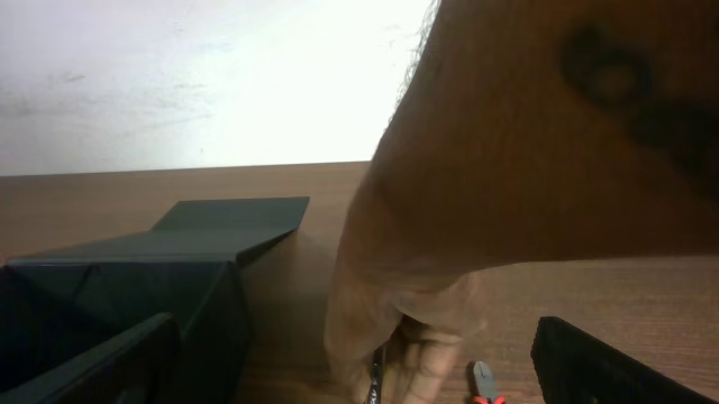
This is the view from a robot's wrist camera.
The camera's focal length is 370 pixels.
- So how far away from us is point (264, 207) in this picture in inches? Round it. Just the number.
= 21
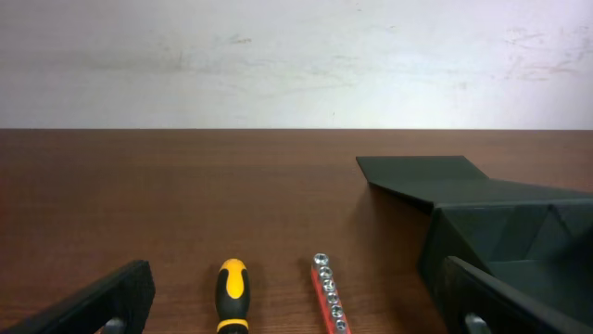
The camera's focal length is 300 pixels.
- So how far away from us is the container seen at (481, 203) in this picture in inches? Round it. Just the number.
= 12
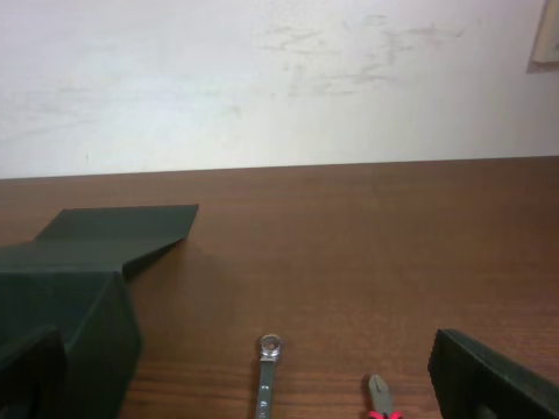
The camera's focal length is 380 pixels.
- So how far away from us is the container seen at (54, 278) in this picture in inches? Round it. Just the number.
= 11
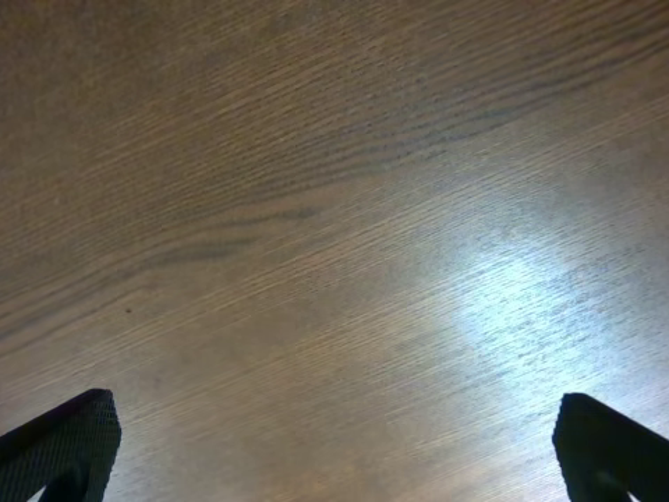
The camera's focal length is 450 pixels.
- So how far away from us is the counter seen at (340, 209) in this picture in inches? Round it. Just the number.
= 10
